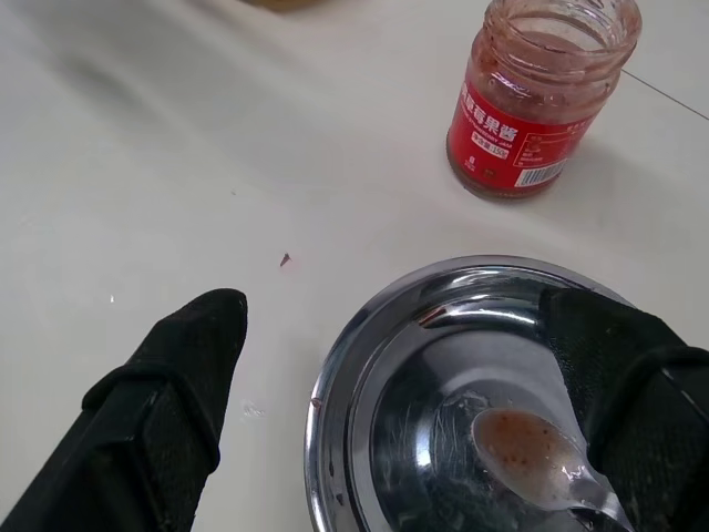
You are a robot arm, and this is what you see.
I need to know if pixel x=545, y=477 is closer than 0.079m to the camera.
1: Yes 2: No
2
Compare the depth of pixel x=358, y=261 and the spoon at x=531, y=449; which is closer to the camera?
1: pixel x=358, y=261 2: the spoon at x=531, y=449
2
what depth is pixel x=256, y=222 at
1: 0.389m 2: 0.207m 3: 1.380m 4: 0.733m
2
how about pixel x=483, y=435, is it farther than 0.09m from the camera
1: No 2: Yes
2
